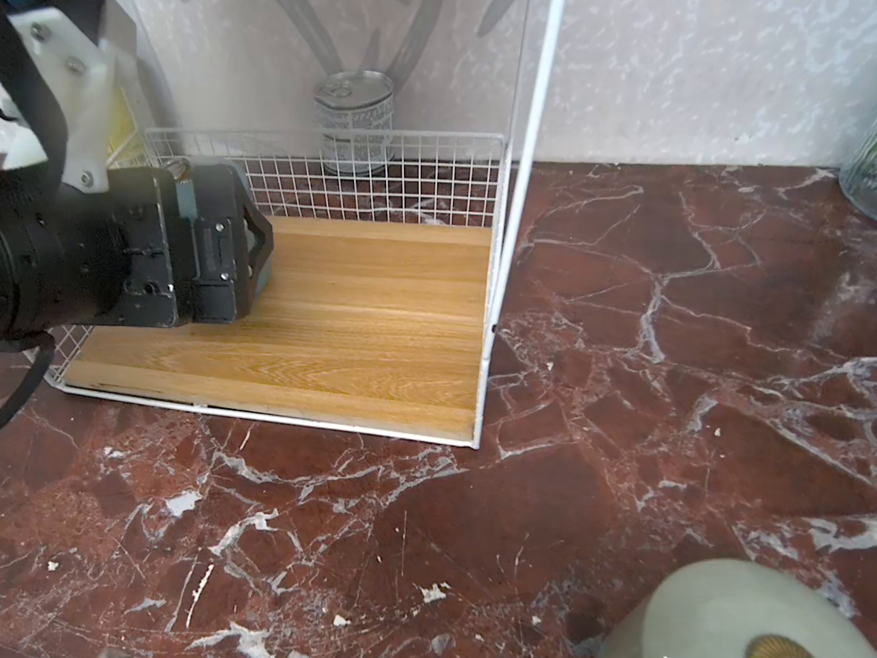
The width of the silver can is 6.8 cm.
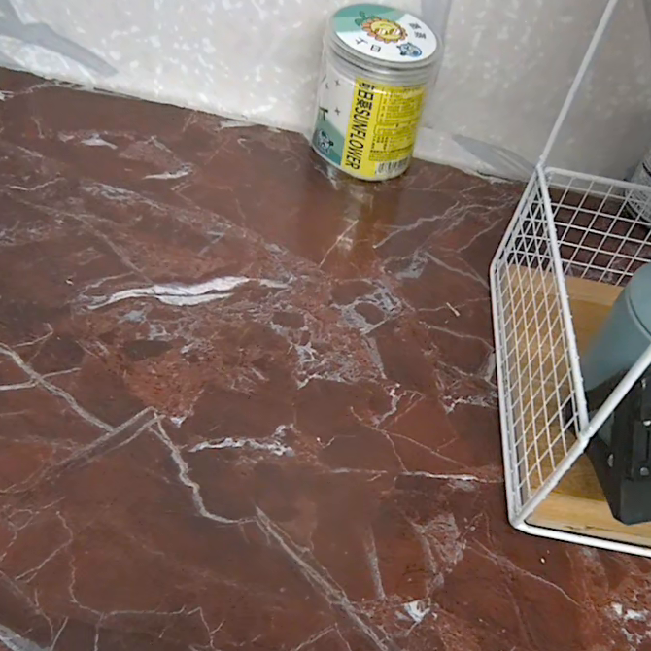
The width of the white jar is 7.5 cm.
